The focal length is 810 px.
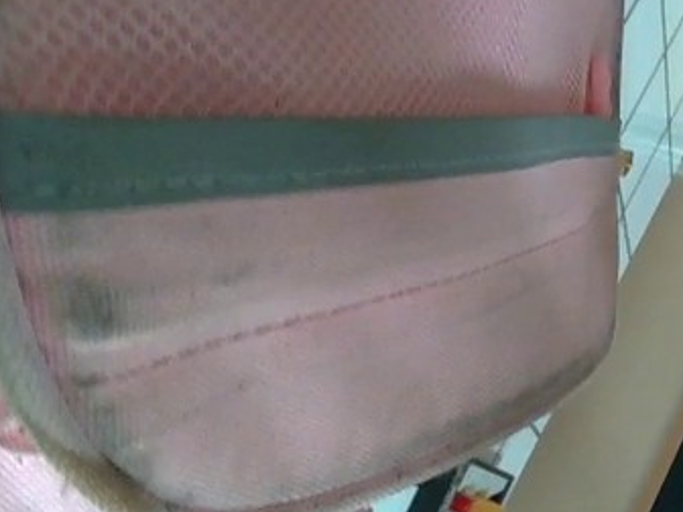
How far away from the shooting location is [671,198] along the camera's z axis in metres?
0.869

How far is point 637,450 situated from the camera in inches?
30.10

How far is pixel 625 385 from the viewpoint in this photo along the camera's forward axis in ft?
2.611

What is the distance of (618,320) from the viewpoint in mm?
826

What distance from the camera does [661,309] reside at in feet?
2.683

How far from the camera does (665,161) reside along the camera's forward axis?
0.762 m
